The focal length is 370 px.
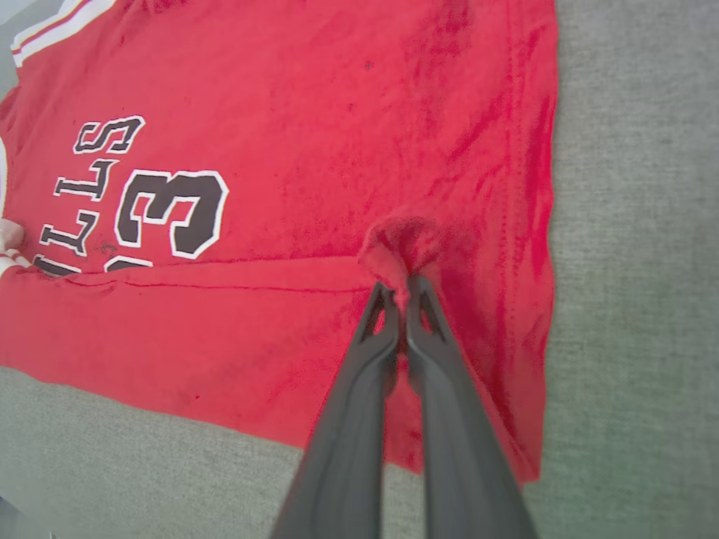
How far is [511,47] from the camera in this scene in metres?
0.128

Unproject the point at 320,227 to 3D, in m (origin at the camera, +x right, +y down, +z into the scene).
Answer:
(-0.016, -0.018, 0.153)

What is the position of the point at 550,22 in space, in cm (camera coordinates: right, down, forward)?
(6.9, -9.1, 12.4)

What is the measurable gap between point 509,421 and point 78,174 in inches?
11.12

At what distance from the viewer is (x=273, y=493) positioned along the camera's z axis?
6.05 inches

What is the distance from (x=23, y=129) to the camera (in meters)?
0.296

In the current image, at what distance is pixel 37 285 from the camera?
227 millimetres

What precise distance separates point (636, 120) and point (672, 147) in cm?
1.4

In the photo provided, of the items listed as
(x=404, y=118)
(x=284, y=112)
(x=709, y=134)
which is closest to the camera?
(x=709, y=134)

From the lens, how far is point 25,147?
0.292 m

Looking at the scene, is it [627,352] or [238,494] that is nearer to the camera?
[627,352]

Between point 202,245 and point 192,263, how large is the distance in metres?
0.010

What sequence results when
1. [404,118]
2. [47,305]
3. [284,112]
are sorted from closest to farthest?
[404,118], [284,112], [47,305]

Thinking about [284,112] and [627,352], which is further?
[284,112]

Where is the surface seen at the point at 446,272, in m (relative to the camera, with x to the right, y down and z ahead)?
(0.030, 0.001, 0.126)

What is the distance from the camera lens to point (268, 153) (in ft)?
0.560

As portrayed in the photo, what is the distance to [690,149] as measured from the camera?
101mm

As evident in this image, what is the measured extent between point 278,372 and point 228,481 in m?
0.057

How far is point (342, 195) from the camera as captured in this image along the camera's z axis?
0.150m

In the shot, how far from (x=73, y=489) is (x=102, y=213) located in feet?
0.537

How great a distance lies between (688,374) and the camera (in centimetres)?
9.5

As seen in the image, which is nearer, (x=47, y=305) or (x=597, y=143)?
(x=597, y=143)

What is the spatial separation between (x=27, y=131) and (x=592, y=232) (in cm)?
39.1
